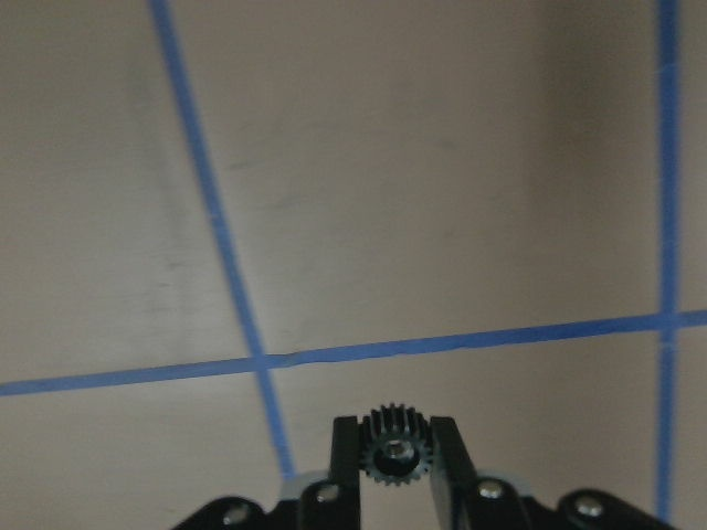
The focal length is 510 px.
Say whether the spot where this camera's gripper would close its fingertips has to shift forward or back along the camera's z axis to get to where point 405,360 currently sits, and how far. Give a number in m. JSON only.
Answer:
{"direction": "forward", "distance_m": 0.149}

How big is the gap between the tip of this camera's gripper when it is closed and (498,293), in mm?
153

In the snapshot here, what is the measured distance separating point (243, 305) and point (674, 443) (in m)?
0.277

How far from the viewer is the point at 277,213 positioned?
0.284 m

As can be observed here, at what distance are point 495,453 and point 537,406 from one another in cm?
4.2

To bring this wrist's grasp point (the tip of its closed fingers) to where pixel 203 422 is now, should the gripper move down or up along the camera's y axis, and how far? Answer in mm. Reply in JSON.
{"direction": "down", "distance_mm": 46}

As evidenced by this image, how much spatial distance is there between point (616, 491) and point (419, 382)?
151mm

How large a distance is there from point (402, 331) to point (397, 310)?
0.014 meters

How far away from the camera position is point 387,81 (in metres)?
0.256

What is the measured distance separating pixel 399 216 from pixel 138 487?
269 mm

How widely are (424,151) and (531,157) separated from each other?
0.179 feet

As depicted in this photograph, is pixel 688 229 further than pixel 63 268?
No

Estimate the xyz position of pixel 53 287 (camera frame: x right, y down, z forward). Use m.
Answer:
(-0.184, 0.014, 0.312)

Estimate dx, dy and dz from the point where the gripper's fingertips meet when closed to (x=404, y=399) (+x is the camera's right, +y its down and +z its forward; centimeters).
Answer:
(1.9, 2.6, 15.9)

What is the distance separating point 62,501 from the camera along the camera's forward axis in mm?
375

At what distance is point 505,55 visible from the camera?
247 mm

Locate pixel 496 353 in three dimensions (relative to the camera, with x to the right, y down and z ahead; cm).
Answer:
(8.3, 5.2, 30.3)

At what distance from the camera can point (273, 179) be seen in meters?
0.278

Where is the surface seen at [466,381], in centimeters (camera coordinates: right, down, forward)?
(6.7, 7.1, 31.1)

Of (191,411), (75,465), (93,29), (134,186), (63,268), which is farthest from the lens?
(75,465)

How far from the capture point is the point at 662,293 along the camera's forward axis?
0.282 metres

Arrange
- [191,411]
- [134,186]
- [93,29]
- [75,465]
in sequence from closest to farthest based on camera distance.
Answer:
[93,29] → [134,186] → [191,411] → [75,465]

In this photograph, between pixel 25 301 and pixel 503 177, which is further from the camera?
pixel 25 301

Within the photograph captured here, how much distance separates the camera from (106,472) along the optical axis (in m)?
0.361

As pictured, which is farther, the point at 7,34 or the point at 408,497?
the point at 408,497

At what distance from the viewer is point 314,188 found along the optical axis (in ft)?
0.910

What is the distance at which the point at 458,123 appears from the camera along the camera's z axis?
260 mm
